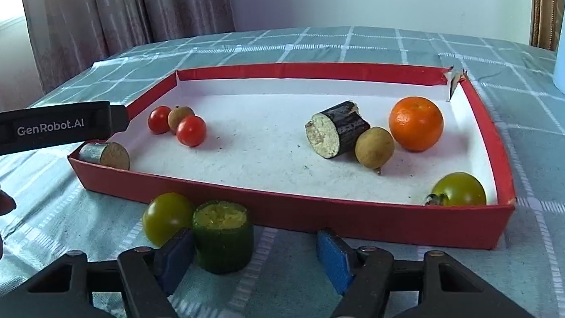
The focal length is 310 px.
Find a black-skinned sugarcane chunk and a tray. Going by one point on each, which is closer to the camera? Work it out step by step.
Black-skinned sugarcane chunk: pixel (333, 130), depth ≈ 21.4 cm
Tray: pixel (255, 158), depth ≈ 24.5 cm
Depths: 21.4 < 24.5
Closer to the camera: black-skinned sugarcane chunk
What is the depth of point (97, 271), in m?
0.080
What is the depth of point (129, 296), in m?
0.066
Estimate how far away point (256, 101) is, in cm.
32.7
